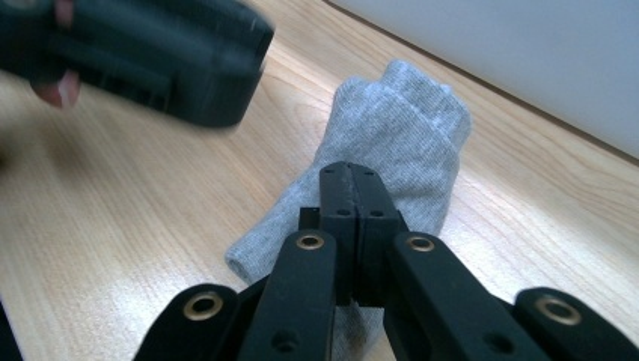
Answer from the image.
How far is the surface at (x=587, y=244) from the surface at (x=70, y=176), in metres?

0.213 m

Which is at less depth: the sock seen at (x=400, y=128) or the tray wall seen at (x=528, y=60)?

the sock

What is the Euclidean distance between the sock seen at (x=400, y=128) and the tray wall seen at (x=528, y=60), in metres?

0.082 m

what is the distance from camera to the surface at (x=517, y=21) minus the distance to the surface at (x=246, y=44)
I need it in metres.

0.027 m

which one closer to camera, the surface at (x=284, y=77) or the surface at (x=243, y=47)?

the surface at (x=243, y=47)

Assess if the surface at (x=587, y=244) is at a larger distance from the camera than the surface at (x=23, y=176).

no

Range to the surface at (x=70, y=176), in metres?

0.147 m

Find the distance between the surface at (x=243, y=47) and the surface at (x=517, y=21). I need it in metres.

0.105 m

